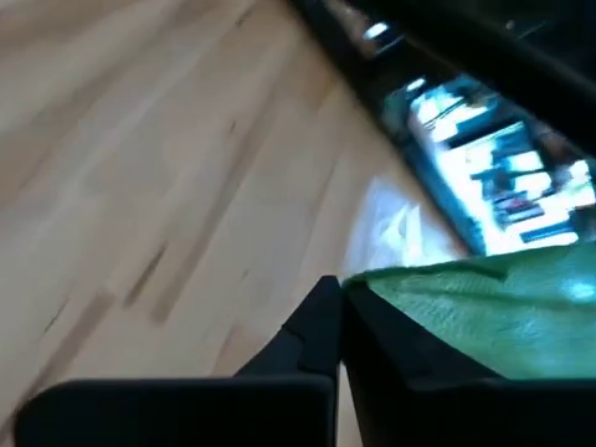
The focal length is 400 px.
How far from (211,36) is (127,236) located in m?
0.20

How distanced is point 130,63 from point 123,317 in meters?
0.17

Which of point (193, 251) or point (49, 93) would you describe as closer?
point (49, 93)

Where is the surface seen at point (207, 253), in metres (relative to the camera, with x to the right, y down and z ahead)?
(-0.061, 0.021, 0.275)

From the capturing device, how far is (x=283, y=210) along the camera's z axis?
0.35 metres

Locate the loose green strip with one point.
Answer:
(483,313)

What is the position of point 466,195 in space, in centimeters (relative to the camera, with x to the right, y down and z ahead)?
(29.3, -4.9, 69.4)

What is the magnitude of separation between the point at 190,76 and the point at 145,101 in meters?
0.05

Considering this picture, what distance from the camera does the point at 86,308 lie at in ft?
0.69

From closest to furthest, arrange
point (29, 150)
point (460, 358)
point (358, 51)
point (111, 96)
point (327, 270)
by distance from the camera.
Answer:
point (460, 358), point (29, 150), point (111, 96), point (327, 270), point (358, 51)

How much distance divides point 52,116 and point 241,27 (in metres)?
0.21

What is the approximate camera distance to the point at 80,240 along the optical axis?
217 millimetres

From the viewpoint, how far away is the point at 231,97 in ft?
1.11

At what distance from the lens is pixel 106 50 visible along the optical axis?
26.3 centimetres

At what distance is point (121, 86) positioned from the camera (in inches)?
10.35

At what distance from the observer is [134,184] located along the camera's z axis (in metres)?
0.25

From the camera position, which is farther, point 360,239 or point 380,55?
point 380,55

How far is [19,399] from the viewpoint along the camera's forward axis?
0.18m
